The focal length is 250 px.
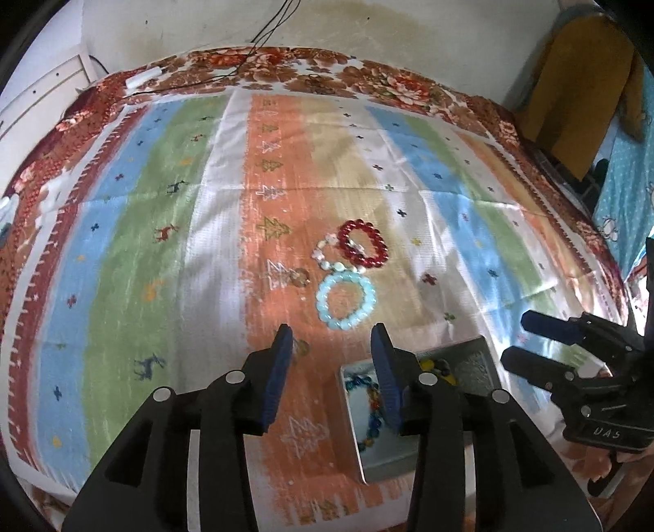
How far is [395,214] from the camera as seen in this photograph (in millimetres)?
361

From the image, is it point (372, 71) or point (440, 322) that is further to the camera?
point (372, 71)

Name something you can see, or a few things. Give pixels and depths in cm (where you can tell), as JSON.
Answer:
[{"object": "pale blue bracelet", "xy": [346, 302]}, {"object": "grey metal tin", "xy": [474, 348], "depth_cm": 19.9}, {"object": "floral bedspread", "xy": [327, 78], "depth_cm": 65.9}, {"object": "red bracelet", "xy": [365, 244]}, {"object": "multicoloured bead bracelet", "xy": [375, 423]}, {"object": "white pearl bracelet", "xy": [327, 258]}]

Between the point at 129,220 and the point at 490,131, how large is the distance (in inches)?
49.09

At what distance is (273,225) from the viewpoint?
30.3cm

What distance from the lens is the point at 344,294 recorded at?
0.889 feet

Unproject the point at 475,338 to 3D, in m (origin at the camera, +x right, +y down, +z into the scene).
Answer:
(0.128, 0.060, 0.191)

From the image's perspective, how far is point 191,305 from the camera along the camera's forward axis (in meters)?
0.22

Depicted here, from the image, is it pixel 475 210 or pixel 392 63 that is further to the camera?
pixel 392 63

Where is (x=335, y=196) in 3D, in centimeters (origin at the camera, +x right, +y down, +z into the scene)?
(0.6, -10.8, 35.5)

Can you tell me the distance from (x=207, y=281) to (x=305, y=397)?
0.494 ft

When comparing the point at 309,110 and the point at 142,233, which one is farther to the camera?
the point at 309,110

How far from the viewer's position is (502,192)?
1.738 feet

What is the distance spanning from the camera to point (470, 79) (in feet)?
2.63

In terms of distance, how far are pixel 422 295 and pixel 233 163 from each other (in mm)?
341

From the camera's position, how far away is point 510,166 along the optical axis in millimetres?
704

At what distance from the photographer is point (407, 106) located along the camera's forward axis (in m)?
0.71

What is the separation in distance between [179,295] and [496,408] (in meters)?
0.27
